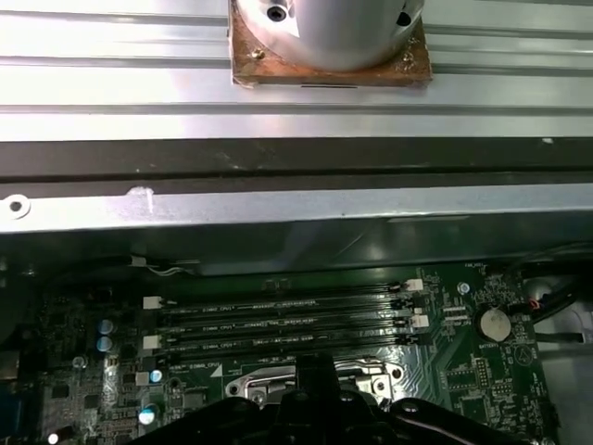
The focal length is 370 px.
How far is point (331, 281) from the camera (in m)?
0.223
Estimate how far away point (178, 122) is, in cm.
26.4
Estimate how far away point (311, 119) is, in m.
0.278
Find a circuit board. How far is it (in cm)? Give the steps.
Position in the image: (145, 354)
Edges: (46, 355), (537, 353)
Span in the image = √((537 - 46)² + (355 - 353)²) = 491 px
Real span ≈ 28.9 cm
Distance from the camera = focal length × real span / span in the image = 370 × 28.9 / 491 = 21.8 cm
